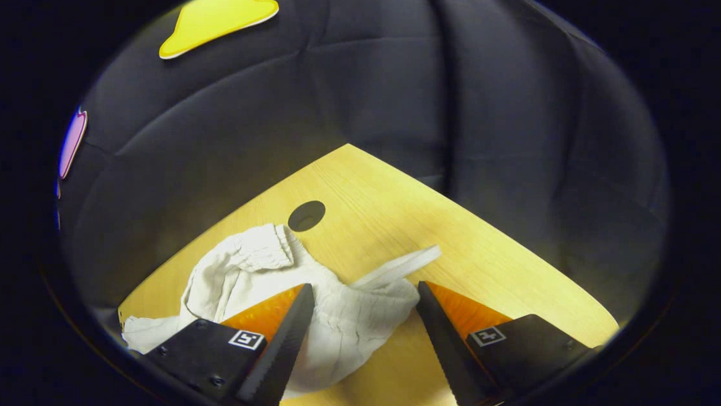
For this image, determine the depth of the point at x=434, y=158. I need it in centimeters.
The depth is 39.0 cm.
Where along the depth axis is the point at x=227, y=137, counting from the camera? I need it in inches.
That's 9.3 in.
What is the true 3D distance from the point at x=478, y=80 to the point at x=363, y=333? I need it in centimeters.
They're about 41.7 cm apart.
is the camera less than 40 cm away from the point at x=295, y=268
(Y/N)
Y
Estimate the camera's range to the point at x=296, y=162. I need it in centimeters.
That's 32.9 cm.
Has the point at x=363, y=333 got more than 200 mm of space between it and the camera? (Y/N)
N
